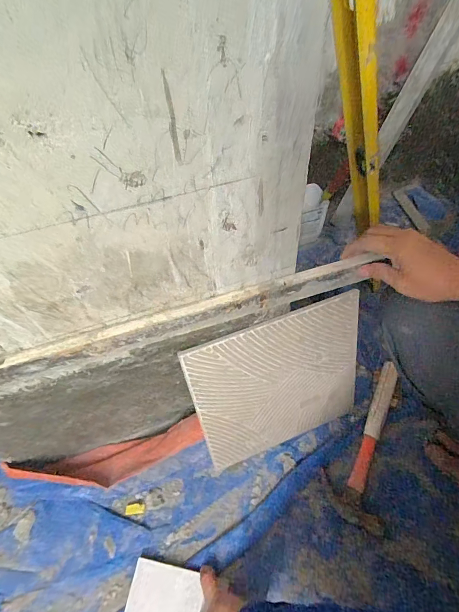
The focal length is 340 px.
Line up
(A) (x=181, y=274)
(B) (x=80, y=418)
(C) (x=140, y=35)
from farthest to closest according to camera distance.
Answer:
(B) (x=80, y=418) > (A) (x=181, y=274) > (C) (x=140, y=35)

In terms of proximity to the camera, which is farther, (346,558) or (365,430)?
(365,430)

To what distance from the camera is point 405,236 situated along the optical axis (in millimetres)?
416

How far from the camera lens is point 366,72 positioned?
792 millimetres

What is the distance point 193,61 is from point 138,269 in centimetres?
20.2

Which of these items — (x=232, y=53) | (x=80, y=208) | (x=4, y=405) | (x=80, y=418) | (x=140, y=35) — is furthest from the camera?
(x=80, y=418)

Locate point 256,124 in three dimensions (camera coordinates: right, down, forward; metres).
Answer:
(0.023, -0.156, 0.275)

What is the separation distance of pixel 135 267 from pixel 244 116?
18.2 centimetres

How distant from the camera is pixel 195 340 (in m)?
0.506

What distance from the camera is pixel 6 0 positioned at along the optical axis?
6.76 inches

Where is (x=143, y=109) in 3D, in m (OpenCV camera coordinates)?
(-0.063, -0.145, 0.237)

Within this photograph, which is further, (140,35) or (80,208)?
(80,208)

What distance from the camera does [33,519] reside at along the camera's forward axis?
642mm

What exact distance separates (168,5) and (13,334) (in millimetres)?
340

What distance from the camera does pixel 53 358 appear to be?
0.402m

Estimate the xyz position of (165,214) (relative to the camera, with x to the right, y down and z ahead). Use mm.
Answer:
(-60, -89, 316)

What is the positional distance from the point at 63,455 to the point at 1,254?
49.3 centimetres

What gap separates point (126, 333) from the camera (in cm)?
41.0

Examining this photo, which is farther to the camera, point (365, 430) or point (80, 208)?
point (365, 430)

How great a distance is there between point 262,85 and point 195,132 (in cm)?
6.4

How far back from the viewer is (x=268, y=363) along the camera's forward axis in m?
0.562

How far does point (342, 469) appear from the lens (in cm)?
66.8

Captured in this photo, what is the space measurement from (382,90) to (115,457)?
41.11 inches
